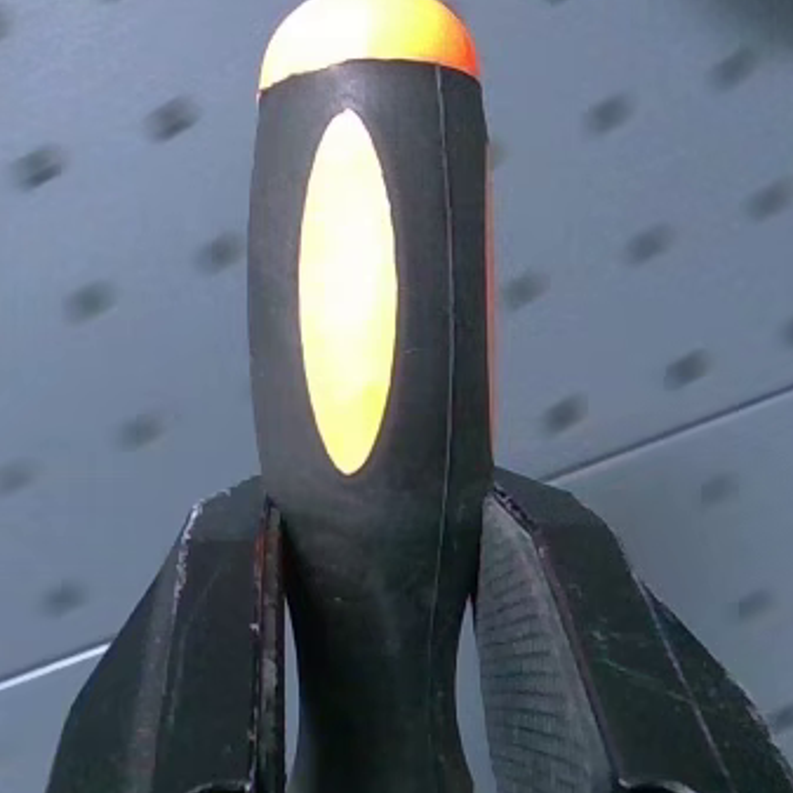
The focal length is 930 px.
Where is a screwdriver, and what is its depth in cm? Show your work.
Pixel: (368, 267)
Endpoints: (264, 482), (490, 480)
Span in pixels = sqrt((490 - 264)^2 + (482 - 480)^2) = 226 px
Physical span ≈ 2.2 cm
Distance = focal length * physical span / span in pixels = 930 * 2.2 / 226 = 9.1 cm
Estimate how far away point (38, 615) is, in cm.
18.6
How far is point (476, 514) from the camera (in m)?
0.089
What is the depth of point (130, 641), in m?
0.073
